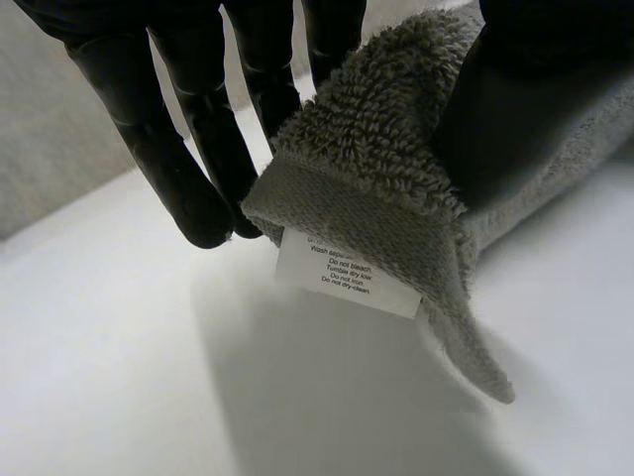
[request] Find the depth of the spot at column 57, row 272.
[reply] Depth: 350 millimetres.
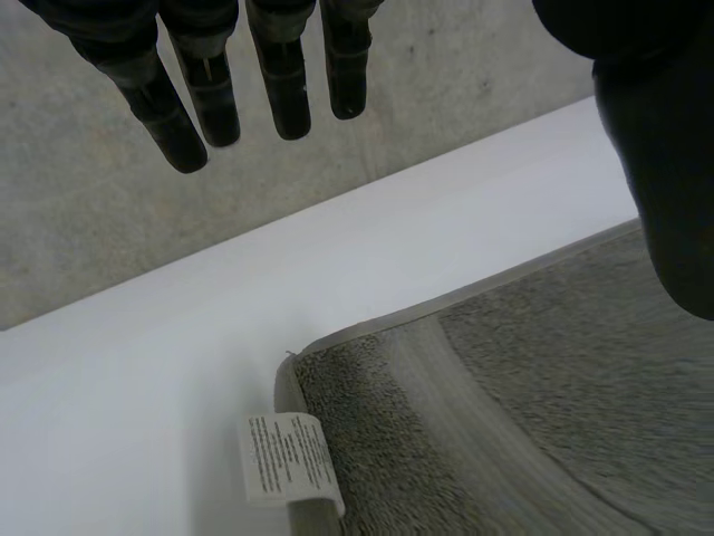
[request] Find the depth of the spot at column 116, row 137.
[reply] Depth: 495 millimetres.
